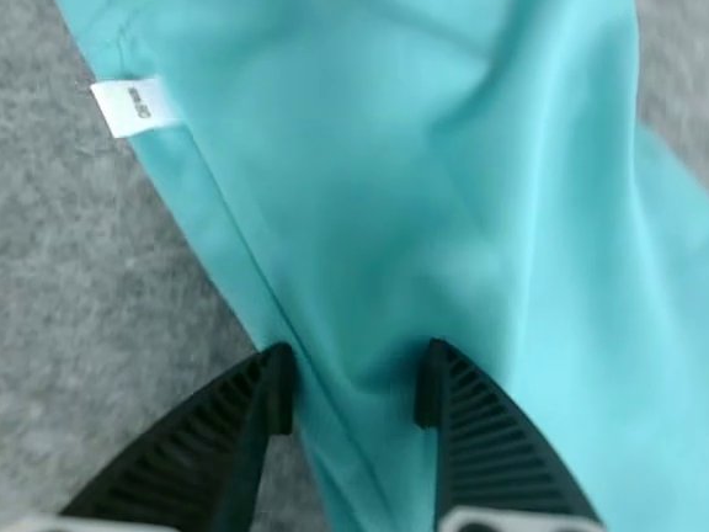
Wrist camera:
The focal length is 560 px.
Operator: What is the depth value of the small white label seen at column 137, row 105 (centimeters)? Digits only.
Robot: 13.7
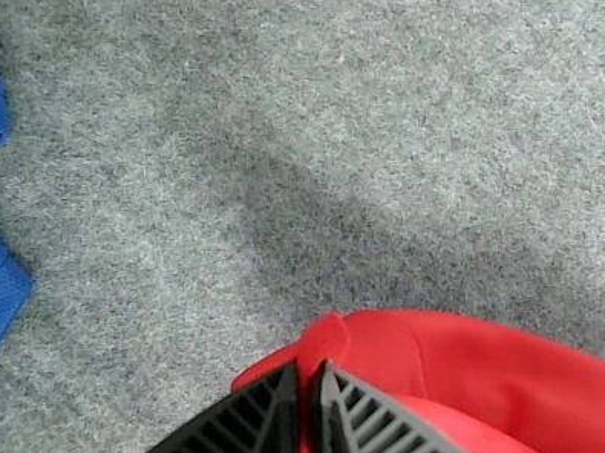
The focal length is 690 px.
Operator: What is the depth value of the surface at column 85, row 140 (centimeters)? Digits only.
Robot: 22.0
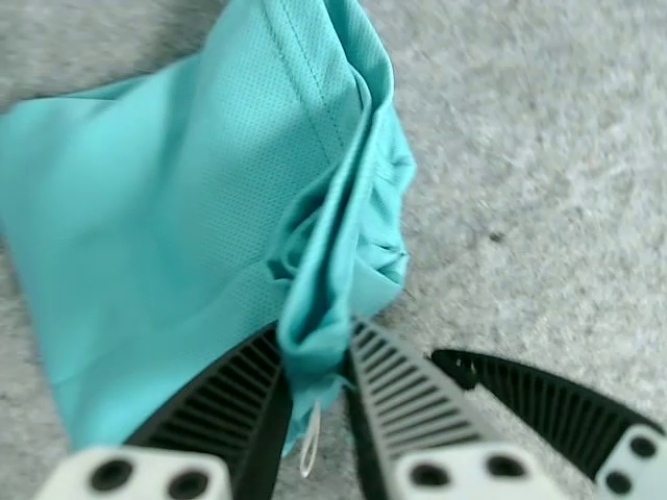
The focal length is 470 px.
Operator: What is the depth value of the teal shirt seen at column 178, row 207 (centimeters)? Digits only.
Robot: 16.8
